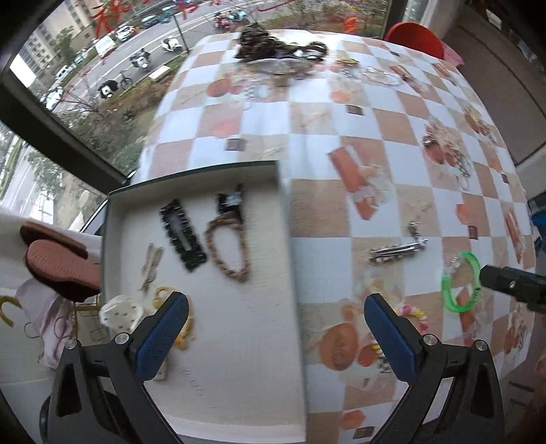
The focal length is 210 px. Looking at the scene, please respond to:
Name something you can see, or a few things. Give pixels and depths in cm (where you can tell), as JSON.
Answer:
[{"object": "braided rope bracelet", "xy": [228, 246]}, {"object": "green bangle", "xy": [461, 285]}, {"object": "black clip", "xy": [183, 235], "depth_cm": 20.7}, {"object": "shallow box tray", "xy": [282, 219], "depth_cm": 21.5}, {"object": "dotted scrunchie", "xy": [121, 313], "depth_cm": 15.1}]

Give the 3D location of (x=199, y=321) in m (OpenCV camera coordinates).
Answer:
(-0.077, 0.090, 0.191)

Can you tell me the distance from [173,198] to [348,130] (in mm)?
235

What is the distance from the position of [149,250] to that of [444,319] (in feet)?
1.186

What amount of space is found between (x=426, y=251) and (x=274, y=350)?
0.661 feet

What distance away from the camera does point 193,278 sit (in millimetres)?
201

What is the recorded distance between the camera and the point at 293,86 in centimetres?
26.8

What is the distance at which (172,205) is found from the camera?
21.5 centimetres

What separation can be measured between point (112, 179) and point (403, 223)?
0.814m

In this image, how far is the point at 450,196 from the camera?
0.213 meters

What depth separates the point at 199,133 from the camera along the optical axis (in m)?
0.249

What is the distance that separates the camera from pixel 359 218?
214 mm

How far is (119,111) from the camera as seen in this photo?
1.323 meters

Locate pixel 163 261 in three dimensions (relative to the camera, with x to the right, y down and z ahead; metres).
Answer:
(-0.122, 0.030, 0.207)

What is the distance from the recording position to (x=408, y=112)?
250 millimetres

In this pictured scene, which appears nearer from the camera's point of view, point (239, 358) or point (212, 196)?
point (239, 358)

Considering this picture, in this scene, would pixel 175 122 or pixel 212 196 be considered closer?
pixel 212 196

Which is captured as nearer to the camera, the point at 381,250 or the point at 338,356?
the point at 338,356
